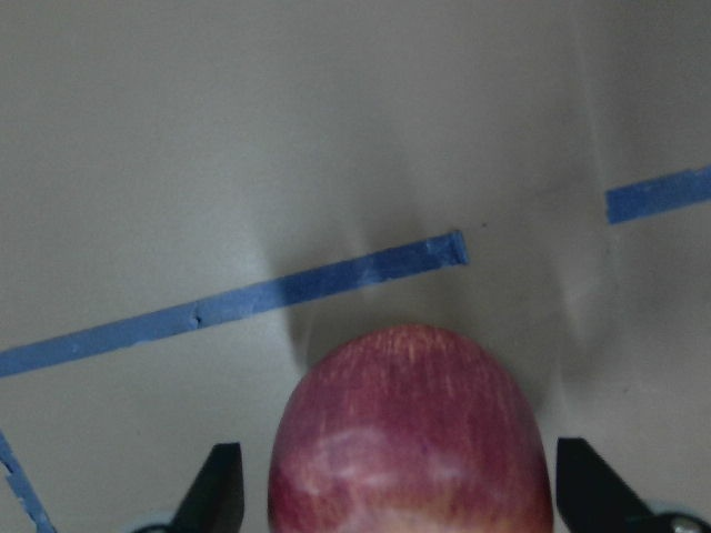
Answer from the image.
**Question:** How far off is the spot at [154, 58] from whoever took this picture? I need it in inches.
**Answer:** Around 5.9 in

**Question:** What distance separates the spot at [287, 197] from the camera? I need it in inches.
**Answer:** Around 6.2 in

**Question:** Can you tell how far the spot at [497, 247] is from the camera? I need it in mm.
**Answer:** Around 153 mm

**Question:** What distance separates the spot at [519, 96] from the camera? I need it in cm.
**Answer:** Around 13.9 cm

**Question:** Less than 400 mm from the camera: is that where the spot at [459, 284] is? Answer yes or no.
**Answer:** Yes

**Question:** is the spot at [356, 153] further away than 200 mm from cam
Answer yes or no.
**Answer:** No

